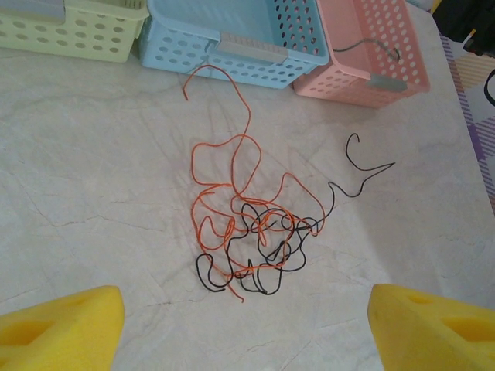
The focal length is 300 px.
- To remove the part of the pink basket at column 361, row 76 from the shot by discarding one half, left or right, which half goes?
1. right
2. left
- 1.
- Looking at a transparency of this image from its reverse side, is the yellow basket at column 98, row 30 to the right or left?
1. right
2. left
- 1.
